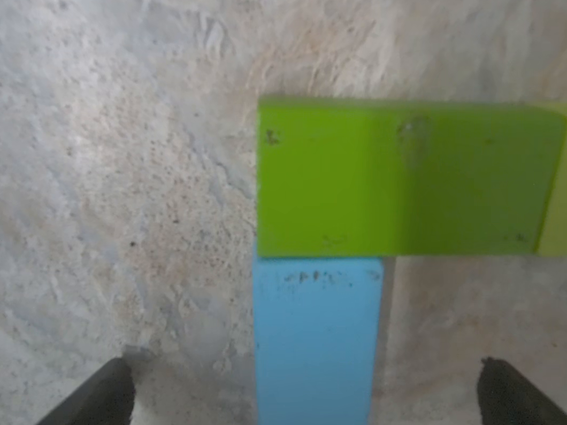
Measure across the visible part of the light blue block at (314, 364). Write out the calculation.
Real size ~ 2.9 cm
Opposite edges: (255, 364), (374, 364)
Apparent size = 374 - 255 = 119 px
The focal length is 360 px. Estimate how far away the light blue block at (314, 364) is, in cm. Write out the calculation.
Depth = focal length * real size / apparent size = 360 * 2.9 / 119 = 8.8 cm
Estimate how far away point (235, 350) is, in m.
0.101
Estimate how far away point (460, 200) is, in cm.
7.9
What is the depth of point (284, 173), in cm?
7.2
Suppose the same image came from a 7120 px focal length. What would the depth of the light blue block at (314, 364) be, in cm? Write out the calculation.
Depth = focal length * real size / apparent size = 7120 * 2.9 / 119 = 173.5 cm
